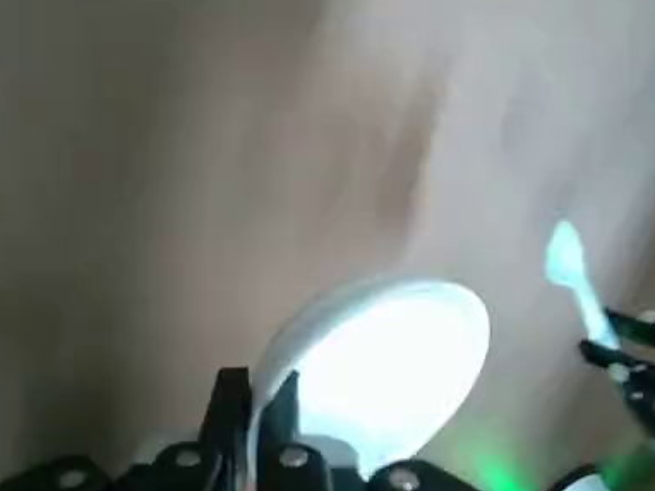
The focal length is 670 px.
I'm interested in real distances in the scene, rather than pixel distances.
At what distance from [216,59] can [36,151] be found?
4.04 inches

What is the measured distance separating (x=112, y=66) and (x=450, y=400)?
23.1 centimetres

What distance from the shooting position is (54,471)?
0.10m

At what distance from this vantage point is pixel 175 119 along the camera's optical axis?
34.8 cm

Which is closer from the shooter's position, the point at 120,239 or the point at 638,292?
the point at 120,239

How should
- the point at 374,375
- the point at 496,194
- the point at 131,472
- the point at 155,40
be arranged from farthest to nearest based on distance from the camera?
the point at 496,194, the point at 155,40, the point at 374,375, the point at 131,472

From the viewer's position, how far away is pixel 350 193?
445 mm

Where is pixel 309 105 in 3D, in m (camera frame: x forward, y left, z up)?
(0.389, 0.011, 0.083)

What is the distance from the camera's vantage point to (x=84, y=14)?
295 millimetres

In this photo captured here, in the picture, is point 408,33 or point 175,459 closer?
point 175,459

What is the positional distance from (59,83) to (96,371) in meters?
0.19

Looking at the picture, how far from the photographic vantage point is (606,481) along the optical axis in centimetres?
103.7

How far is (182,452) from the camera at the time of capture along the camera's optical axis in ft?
0.37

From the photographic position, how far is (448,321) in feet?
0.54

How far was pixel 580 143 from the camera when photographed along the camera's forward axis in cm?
55.5

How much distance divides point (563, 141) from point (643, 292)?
31.5 cm

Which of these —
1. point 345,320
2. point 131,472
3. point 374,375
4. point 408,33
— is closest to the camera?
point 131,472

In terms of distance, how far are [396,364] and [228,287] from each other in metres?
0.27

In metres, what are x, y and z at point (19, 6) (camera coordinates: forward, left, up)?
(0.278, 0.136, 0.105)

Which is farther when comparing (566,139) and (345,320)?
(566,139)

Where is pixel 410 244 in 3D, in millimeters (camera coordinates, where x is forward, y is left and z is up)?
(507, -62, 1)

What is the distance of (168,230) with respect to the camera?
1.258ft

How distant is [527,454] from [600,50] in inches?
20.16
